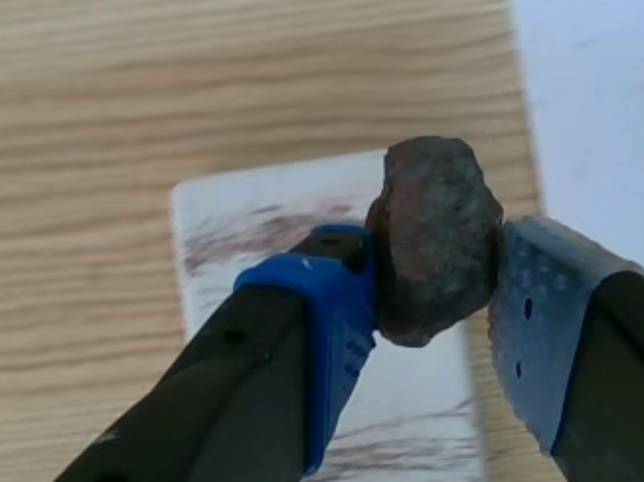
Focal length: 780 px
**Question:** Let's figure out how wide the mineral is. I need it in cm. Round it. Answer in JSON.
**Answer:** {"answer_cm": 2}

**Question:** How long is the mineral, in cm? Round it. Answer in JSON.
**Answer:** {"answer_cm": 3}

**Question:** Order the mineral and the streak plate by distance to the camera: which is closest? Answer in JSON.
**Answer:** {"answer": "mineral"}

